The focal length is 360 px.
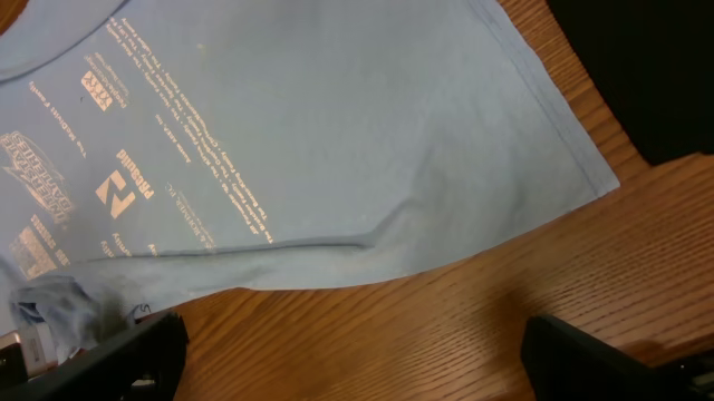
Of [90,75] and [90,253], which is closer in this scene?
[90,75]

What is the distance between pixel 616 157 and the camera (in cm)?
24.6

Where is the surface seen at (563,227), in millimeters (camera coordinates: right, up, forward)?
(153, -21, 262)

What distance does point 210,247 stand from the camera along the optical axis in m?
0.351

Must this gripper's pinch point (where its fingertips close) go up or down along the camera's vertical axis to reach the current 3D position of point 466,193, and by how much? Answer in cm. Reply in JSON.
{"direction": "up", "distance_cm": 3.9}

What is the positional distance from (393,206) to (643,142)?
176 mm

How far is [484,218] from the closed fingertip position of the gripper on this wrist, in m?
0.209

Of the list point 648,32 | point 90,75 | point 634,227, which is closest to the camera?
point 648,32

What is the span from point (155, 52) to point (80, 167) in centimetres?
15.5

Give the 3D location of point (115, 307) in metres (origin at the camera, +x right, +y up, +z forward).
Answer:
(-0.266, -0.122, 0.400)

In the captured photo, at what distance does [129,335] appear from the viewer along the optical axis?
0.248 feet

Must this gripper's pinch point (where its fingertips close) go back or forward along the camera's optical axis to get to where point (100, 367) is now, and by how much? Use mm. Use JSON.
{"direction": "back", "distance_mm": 30}

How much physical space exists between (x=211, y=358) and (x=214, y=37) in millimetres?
314

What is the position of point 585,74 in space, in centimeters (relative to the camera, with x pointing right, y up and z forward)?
(15.7, 8.5, 24.3)

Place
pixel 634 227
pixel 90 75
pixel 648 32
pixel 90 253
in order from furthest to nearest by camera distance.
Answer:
pixel 90 253 → pixel 90 75 → pixel 634 227 → pixel 648 32

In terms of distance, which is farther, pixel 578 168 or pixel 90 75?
pixel 90 75

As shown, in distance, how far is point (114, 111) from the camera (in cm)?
35.5

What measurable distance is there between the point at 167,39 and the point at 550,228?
0.360m

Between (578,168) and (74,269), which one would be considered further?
(74,269)

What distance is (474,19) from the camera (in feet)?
0.839

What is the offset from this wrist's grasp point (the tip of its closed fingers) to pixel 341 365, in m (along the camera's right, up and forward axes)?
(-0.011, -0.120, 0.239)

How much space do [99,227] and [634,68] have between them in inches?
19.46

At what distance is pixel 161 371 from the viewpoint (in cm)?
8.4

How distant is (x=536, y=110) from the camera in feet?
0.836

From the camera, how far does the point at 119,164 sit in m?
0.364

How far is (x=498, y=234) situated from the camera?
0.907 ft

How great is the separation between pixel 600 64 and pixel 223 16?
0.291 metres
